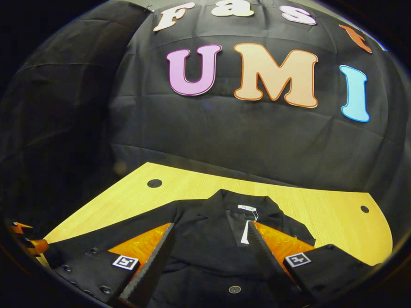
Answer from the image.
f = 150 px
What is the distance between the camera and the black garment @ (x=210, y=247)? -> 260 mm
What is the distance between the camera and the table @ (x=321, y=206)? -> 381 mm
What is the distance between the camera and the surface at (x=156, y=182)? -> 518 mm
What is the distance between the camera and the surface at (x=156, y=102)? -> 742 mm
What is the distance between the camera and the surface at (x=324, y=172)? -> 523 mm
What is the distance between the camera and the surface at (x=158, y=121)? -> 774 mm
Give the depth of the surface at (x=266, y=100) relative to the camera. -> 558 mm
How much is the distance from the surface at (x=324, y=172) to the table @ (x=321, y=206)? -> 223 mm
